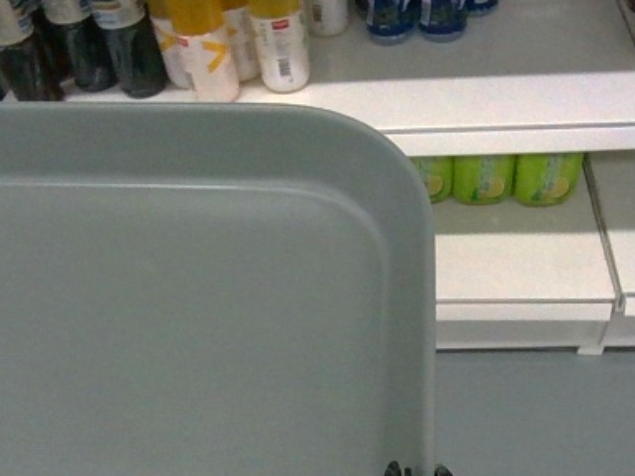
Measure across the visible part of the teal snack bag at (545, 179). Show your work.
Real span ≈ 9.7 cm
Endpoints: (516, 179), (577, 179)
Apparent span = 577 − 516 = 61 px
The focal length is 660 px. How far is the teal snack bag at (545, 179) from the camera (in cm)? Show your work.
Distance = focal length × real span ÷ apparent span = 660 × 9.7 ÷ 61 = 105.0 cm
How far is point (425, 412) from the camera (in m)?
0.109
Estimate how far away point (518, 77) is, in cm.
88.9
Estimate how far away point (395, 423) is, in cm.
11.9
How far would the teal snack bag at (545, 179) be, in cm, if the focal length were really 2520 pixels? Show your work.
Distance = focal length × real span ÷ apparent span = 2520 × 9.7 ÷ 61 = 400.7 cm
